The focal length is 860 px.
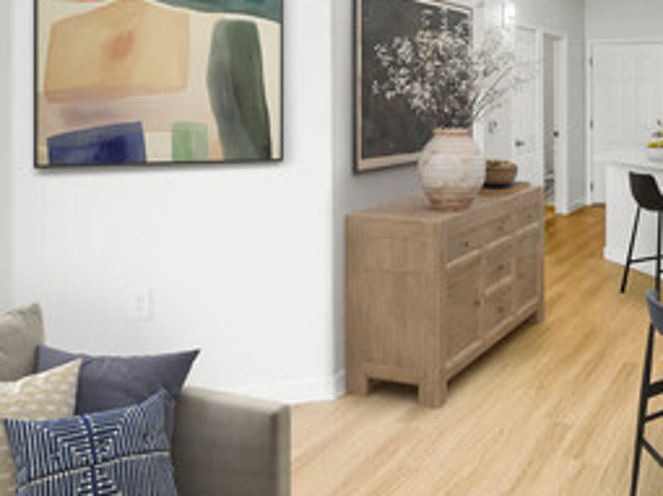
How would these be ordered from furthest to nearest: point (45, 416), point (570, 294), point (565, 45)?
point (565, 45), point (570, 294), point (45, 416)

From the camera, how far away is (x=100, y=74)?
11.5ft

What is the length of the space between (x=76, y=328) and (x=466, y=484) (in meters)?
1.68

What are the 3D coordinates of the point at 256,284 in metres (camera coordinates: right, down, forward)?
(-0.32, 0.15, 3.85)

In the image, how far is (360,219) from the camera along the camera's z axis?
12.8ft

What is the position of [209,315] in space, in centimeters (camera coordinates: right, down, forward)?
(-51, 28, 380)

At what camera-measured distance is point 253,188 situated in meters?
3.80

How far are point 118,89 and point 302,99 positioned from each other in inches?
30.4

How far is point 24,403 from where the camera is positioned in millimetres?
2058

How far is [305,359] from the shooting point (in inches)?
155

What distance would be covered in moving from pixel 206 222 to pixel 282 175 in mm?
382

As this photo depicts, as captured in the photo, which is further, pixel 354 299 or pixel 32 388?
pixel 354 299

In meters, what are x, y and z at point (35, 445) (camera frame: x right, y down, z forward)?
(-0.62, 0.42, 1.96)

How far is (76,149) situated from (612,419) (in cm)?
245

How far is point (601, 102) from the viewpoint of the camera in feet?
31.2

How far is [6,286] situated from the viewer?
3.57 m

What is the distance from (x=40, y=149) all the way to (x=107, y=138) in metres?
0.25

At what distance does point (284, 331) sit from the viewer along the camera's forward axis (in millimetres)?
3903

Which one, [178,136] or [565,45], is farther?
[565,45]

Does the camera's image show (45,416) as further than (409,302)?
No

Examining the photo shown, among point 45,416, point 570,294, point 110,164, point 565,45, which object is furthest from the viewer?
point 565,45

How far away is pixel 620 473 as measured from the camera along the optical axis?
9.98ft

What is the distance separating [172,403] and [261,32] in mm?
1975
